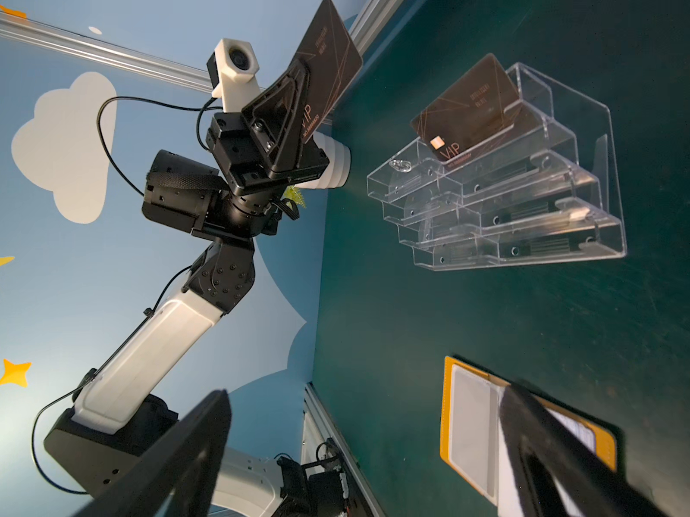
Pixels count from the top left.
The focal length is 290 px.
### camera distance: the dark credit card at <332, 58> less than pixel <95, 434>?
Yes

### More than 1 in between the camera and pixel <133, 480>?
Yes

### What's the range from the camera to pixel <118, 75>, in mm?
657 mm

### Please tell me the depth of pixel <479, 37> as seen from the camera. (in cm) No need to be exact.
32 cm

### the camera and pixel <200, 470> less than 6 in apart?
Yes

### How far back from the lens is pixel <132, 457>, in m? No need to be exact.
0.34 m

